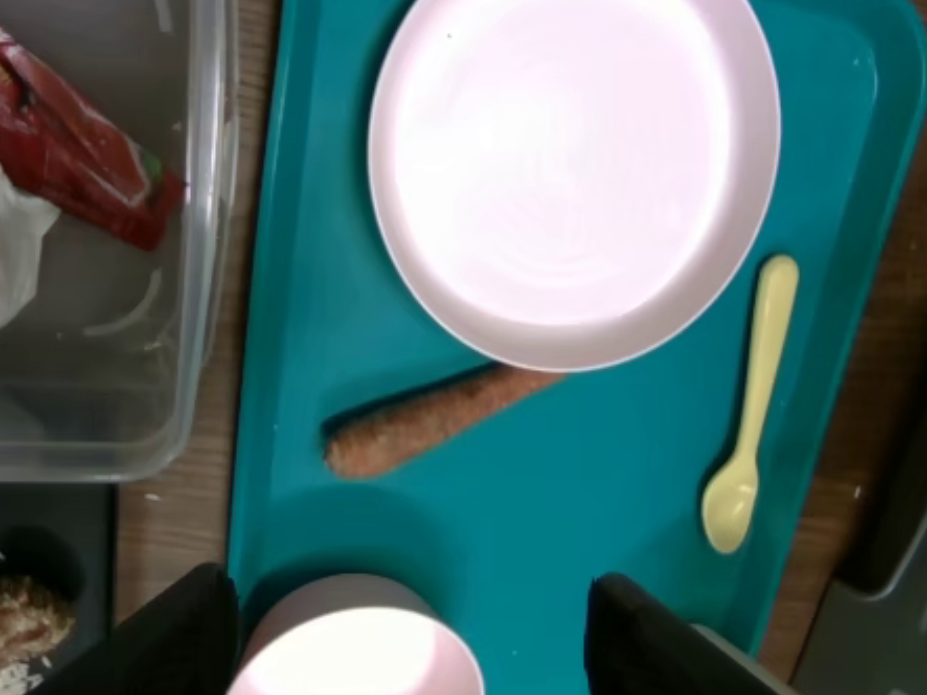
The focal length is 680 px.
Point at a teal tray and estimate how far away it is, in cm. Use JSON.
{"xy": [553, 501], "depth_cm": 35.0}
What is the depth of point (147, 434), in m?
0.203
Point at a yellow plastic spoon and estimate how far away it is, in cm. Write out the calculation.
Position in the image: (731, 492)
Endpoints: (718, 550), (783, 255)
Apparent size = sqrt((783 - 718)^2 + (550 - 255)^2) = 302 px
Actual size: about 16.0 cm
Depth = focal length * actual size / apparent size = 680 * 16.0 / 302 = 36.0 cm
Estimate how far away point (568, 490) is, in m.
0.350
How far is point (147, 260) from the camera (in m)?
0.272
